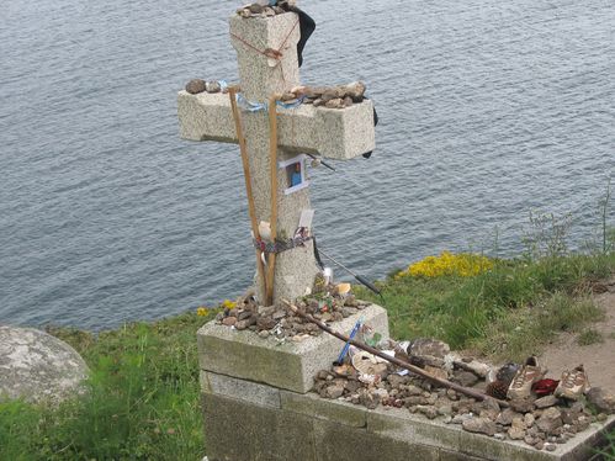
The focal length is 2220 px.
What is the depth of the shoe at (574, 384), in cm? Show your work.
Opposite edges: (575, 366), (575, 400)
Physical span parallel to the image plane ≈ 20.5 cm
Span in the image = 400 - 366 = 34 px
Distance from the camera = focal length * physical span / span in the image = 2220 * 20.5 / 34 = 1338.5 cm
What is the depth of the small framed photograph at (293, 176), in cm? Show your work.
Opposite edges: (293, 157), (293, 192)
Physical span parallel to the image plane ≈ 23.9 cm
Span in the image = 192 - 157 = 35 px
Distance from the camera = focal length * physical span / span in the image = 2220 * 23.9 / 35 = 1515.9 cm
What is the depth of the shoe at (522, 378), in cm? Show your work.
Opposite edges: (536, 357), (511, 400)
Physical span parallel to the image plane ≈ 30.2 cm
Span in the image = sqrt((536 - 511)^2 + (400 - 357)^2) = 50 px
Distance from the camera = focal length * physical span / span in the image = 2220 * 30.2 / 50 = 1340.9 cm
